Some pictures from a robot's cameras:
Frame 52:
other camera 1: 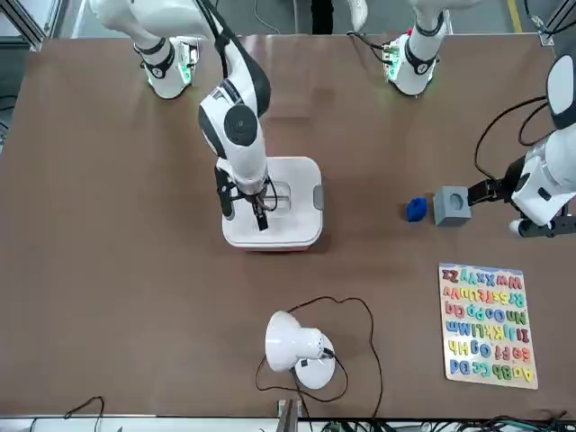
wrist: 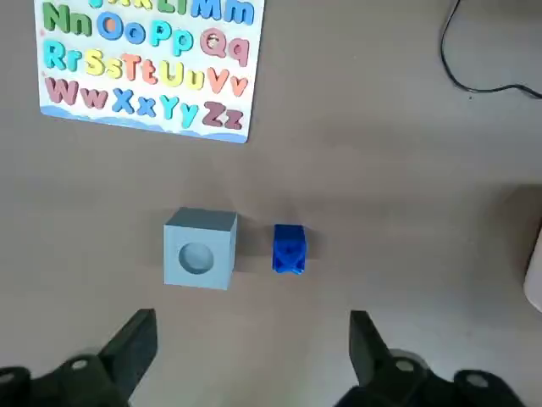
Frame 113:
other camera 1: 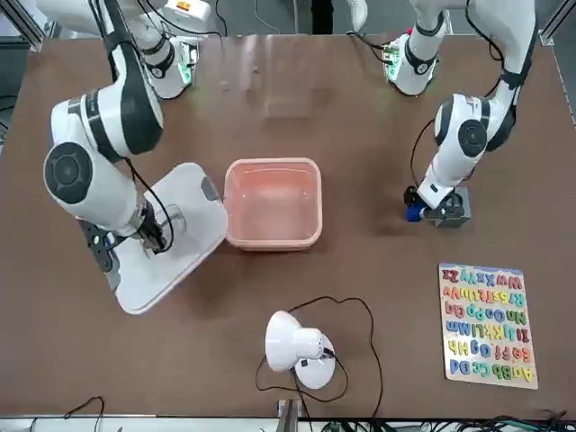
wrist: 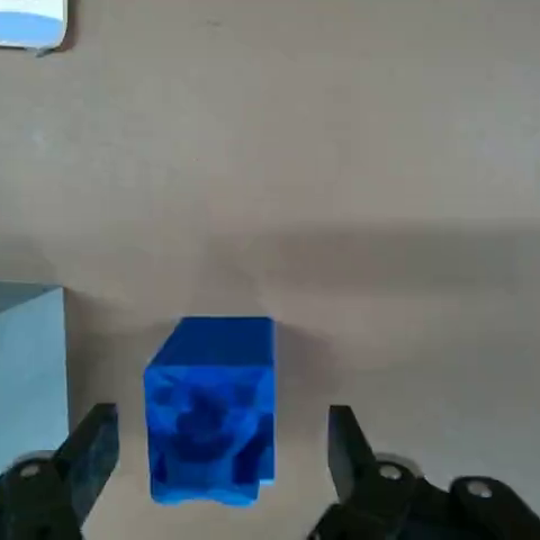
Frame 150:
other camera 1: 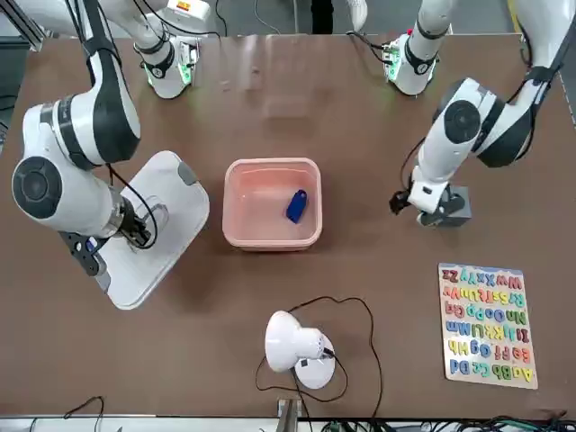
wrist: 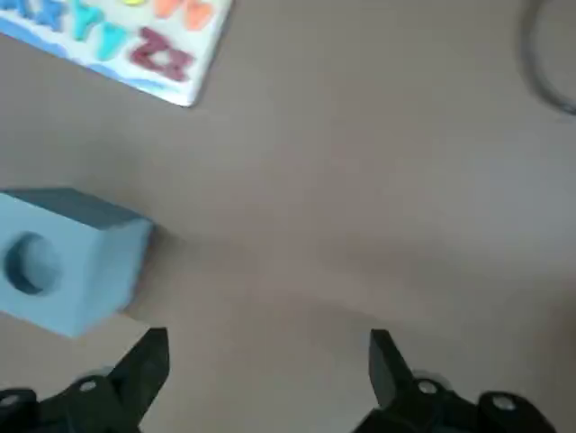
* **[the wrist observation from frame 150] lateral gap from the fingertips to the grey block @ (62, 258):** left: 0.17 meters
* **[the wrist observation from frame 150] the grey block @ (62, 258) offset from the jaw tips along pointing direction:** 0.11 meters
